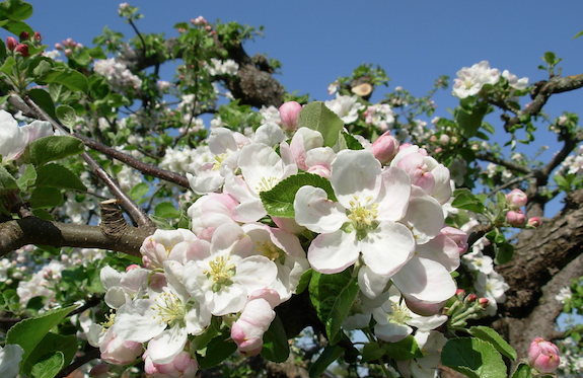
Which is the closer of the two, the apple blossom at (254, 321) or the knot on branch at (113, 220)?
the apple blossom
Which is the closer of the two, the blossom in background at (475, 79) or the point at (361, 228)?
the point at (361, 228)
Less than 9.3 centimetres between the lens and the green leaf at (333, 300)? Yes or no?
No
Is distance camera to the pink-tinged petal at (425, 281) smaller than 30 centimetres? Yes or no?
Yes
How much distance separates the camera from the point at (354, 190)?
Roughly 17.7 centimetres.
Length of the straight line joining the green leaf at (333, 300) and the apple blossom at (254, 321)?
roughly 2.9 centimetres
